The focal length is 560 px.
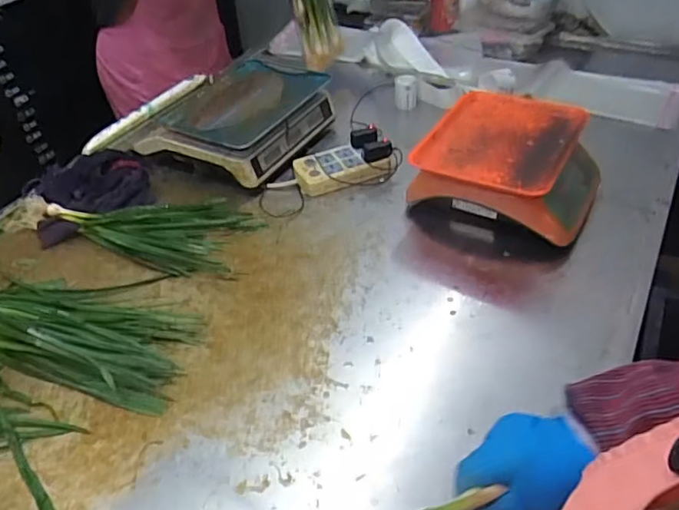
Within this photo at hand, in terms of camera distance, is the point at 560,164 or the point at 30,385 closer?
the point at 30,385

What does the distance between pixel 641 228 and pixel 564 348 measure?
31.1cm

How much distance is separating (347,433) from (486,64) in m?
1.19

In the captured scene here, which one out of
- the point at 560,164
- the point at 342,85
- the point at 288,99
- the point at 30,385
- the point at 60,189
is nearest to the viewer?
the point at 30,385

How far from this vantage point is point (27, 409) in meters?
0.76

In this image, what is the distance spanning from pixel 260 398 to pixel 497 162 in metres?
0.54

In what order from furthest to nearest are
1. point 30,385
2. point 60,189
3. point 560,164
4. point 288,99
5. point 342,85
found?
point 342,85 → point 288,99 → point 60,189 → point 560,164 → point 30,385

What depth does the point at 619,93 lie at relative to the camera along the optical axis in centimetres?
129.0

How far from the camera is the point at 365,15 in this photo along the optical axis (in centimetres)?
171.4

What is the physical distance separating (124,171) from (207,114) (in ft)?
0.65

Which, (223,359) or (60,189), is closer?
(223,359)

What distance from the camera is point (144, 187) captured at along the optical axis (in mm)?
1101

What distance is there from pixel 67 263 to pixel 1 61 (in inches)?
38.50

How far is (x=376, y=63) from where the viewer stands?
1.55 meters

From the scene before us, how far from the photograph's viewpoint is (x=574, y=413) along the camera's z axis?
445mm

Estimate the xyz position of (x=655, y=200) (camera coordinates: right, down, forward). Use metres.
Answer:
(0.572, -0.099, 1.018)

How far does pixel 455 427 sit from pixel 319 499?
0.19 m

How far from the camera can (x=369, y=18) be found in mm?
1730

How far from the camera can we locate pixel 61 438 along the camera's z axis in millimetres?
724

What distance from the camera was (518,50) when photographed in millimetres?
1501

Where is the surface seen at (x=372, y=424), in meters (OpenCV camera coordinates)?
(0.042, 0.213, 0.709)

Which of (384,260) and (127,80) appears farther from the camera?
(127,80)

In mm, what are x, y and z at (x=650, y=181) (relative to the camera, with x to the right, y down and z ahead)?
(586, -138, 1062)
